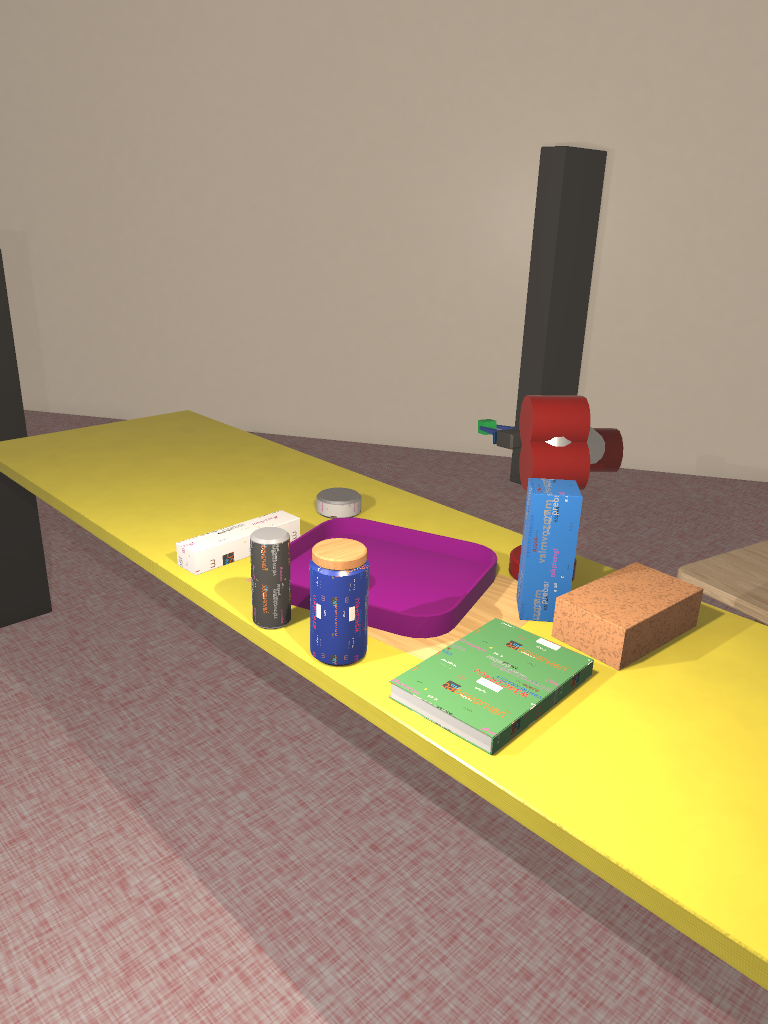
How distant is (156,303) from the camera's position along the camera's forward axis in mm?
4509

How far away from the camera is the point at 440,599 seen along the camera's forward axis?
1165 millimetres

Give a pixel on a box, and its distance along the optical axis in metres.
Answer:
(626,614), 1.019 metres

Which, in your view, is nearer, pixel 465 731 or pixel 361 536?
pixel 465 731

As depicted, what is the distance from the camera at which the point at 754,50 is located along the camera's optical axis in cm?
343.8

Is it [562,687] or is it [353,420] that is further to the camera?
[353,420]

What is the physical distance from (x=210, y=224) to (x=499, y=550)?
3544mm

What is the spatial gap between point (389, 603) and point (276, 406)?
354.9 centimetres

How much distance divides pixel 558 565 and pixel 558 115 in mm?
3315

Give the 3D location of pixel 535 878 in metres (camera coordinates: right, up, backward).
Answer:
(0.312, -0.755, -1.613)

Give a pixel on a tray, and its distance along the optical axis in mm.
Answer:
(404, 574), 1240 mm

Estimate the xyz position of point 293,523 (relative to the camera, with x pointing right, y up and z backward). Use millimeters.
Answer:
(-155, -20, -1345)

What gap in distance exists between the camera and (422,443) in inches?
174.42

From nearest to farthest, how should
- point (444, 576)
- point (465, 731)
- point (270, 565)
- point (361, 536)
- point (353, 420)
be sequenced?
point (465, 731) → point (270, 565) → point (444, 576) → point (361, 536) → point (353, 420)

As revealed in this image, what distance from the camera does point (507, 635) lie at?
3.390 ft

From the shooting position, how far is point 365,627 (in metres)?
0.99

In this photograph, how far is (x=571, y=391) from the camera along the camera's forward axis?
3880mm

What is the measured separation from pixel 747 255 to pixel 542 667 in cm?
345.8

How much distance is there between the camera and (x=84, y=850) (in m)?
1.65
